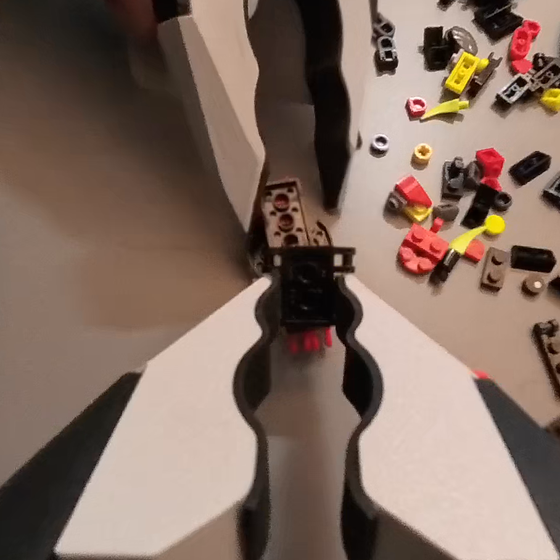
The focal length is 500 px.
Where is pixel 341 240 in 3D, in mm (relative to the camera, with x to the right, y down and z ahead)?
(26, -15, 197)

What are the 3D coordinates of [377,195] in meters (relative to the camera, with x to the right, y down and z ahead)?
(0.041, -0.034, 0.204)

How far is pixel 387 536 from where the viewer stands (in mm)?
66

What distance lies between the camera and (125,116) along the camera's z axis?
21.8 cm

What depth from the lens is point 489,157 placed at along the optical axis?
208 mm

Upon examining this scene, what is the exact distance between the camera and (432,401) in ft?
0.279

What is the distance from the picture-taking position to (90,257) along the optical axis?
0.195 metres

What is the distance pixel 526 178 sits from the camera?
0.204 m

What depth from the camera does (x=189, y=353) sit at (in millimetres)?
100

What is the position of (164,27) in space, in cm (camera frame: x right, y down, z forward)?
(-3.1, -6.9, 14.6)

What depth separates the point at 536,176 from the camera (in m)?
0.207

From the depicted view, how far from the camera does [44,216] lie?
7.93 inches
